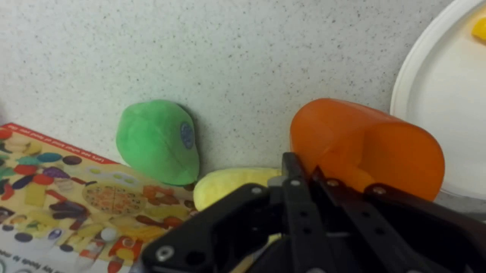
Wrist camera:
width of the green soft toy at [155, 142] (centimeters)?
6.2 centimeters

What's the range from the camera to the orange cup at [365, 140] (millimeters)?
165 millimeters

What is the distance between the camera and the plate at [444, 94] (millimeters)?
212 millimeters

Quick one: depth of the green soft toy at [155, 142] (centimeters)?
20.9 centimeters

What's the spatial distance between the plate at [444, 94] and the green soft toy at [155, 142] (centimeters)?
22.2 centimeters

